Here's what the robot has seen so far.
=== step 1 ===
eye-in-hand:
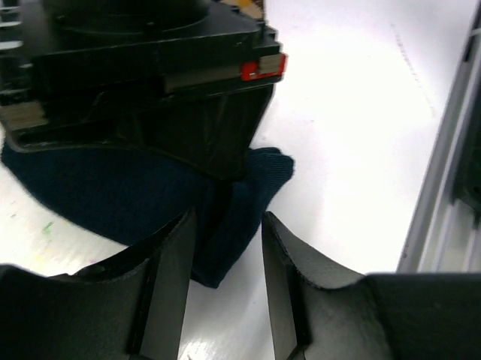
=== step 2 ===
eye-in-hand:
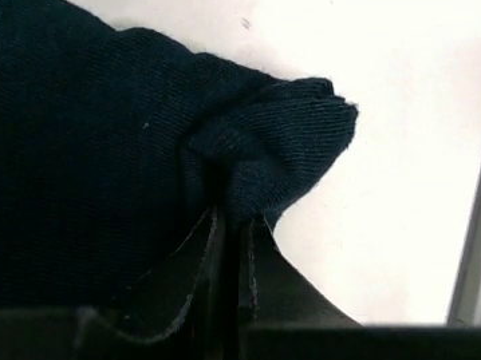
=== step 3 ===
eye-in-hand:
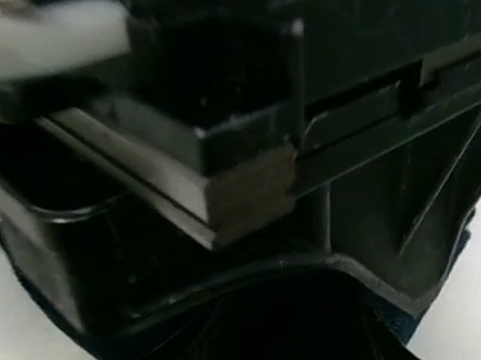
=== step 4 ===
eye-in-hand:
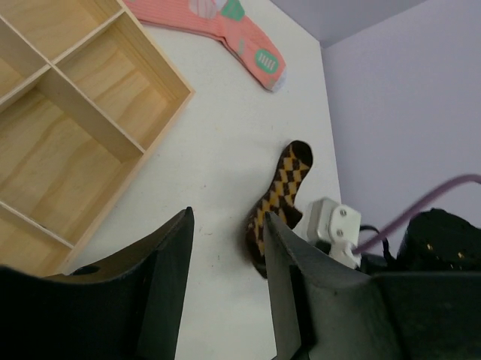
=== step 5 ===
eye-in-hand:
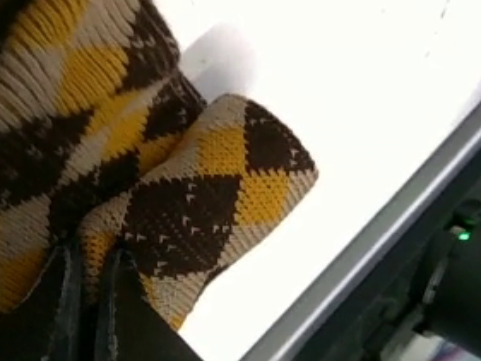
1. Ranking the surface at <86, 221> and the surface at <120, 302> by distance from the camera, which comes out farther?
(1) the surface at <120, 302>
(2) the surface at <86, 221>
2
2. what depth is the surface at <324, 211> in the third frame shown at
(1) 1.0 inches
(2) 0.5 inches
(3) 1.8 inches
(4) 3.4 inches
4
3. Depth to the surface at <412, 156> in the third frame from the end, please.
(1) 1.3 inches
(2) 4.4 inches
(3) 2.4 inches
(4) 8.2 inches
2
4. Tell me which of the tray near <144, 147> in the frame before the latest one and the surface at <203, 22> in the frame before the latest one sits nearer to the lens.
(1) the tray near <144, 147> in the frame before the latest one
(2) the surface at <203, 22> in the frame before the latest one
1
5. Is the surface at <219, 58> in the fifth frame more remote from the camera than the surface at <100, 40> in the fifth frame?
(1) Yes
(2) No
1
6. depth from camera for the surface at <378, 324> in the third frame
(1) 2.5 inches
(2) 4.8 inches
2
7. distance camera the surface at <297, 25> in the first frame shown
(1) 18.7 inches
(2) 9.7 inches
2
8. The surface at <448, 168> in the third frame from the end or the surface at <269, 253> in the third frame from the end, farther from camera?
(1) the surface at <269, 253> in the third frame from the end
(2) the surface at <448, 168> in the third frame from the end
2
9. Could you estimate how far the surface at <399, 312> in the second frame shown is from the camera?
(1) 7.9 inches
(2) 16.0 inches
1
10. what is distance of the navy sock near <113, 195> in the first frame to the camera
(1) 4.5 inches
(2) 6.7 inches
2
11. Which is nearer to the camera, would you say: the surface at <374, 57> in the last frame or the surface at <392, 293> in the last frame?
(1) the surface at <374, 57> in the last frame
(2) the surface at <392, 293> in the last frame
1
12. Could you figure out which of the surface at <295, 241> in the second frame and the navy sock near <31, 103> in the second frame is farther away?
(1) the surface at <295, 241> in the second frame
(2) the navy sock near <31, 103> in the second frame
1
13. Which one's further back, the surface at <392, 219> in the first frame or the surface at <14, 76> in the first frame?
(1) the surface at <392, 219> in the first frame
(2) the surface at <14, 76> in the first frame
1
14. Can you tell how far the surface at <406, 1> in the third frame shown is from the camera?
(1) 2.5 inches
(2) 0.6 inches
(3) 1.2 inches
1
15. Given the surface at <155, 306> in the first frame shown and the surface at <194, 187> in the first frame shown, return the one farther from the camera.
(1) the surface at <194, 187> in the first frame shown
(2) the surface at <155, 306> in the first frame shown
1
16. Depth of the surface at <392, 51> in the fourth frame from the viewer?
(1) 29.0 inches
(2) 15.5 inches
1
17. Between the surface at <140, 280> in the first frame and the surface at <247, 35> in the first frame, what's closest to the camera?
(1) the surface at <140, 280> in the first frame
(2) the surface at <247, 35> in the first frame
1
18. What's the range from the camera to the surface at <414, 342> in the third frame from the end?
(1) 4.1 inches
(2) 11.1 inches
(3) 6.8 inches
3
